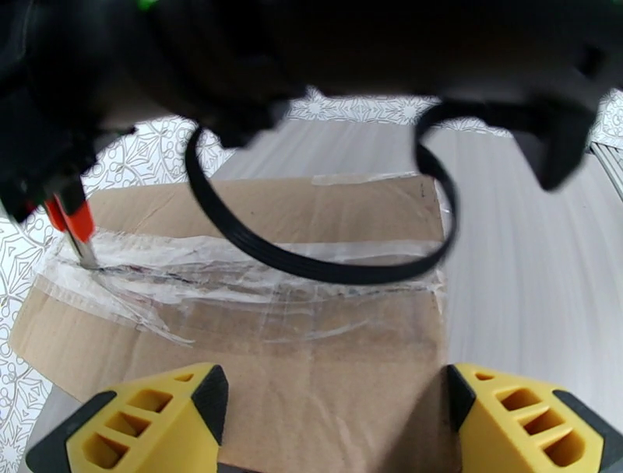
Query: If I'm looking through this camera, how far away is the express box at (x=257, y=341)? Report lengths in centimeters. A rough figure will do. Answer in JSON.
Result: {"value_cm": 11}
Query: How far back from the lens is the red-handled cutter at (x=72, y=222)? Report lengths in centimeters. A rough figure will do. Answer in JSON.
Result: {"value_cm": 11}
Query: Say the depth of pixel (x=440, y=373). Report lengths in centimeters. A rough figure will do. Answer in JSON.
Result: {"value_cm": 9}
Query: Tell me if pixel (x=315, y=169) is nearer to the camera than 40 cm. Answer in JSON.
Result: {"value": false}
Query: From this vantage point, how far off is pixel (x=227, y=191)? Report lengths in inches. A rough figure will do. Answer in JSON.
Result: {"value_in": 7}
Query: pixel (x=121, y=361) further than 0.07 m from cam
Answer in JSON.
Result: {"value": true}
